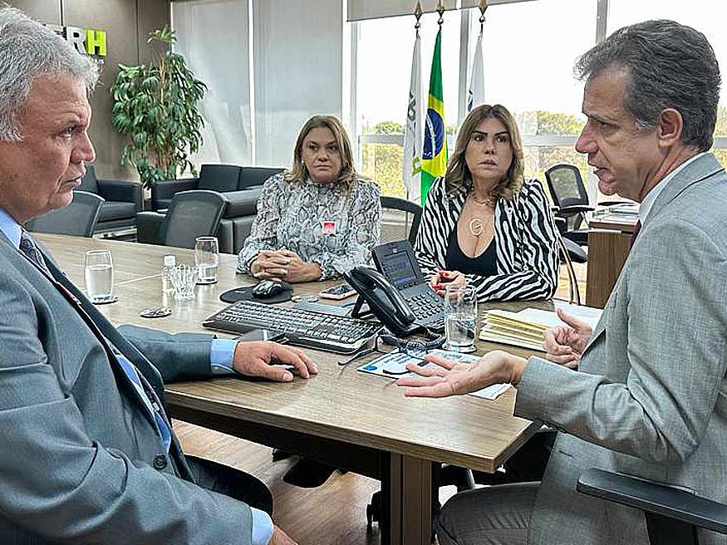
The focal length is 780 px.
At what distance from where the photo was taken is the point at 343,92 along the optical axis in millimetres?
8607

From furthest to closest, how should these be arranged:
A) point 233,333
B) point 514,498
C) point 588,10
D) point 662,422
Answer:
point 588,10 → point 233,333 → point 514,498 → point 662,422

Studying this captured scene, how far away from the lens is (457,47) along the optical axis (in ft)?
26.0

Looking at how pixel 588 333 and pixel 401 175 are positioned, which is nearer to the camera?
pixel 588 333

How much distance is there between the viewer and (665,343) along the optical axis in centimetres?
120

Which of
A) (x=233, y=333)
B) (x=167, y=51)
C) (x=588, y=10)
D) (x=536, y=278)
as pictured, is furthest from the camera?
(x=167, y=51)

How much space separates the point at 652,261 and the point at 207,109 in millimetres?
9165

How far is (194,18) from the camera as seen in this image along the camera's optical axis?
9716 millimetres

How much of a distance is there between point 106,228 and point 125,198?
57 cm

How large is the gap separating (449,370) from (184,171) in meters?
8.69

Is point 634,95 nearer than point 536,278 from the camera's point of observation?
Yes

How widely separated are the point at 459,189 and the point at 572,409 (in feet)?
6.20

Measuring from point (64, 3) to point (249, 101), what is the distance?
233cm

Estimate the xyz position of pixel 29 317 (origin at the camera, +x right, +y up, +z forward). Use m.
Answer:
(-0.47, -0.06, 1.07)

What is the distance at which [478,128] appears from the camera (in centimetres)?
299

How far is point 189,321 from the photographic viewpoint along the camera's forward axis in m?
2.11

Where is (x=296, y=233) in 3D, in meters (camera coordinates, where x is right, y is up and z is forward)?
(-0.28, 0.17, 3.27)

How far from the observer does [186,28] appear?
9.77 metres

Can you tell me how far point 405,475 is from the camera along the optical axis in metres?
1.74

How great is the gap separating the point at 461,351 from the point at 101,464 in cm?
97

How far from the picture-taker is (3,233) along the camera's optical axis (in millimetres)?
1193

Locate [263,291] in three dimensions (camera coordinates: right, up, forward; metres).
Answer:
(-0.30, -0.06, 2.34)

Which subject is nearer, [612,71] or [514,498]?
[612,71]
